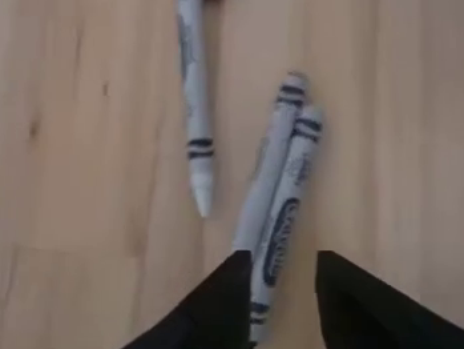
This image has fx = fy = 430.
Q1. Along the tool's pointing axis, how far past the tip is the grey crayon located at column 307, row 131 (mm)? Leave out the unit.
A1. 42

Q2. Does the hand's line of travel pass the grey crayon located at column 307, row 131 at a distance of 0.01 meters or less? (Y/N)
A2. N

